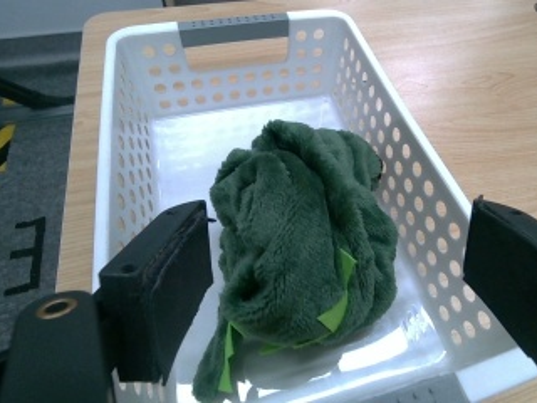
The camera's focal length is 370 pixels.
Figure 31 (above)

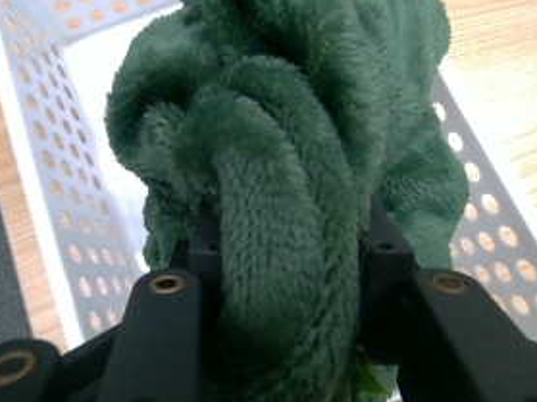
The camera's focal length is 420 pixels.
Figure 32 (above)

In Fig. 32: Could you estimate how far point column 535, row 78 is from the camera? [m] about 0.249 metres
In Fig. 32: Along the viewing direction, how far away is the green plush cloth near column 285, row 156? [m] about 0.068 metres
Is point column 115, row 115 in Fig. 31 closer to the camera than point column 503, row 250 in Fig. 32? nope
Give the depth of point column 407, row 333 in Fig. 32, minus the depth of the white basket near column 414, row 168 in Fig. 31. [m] -0.129 metres
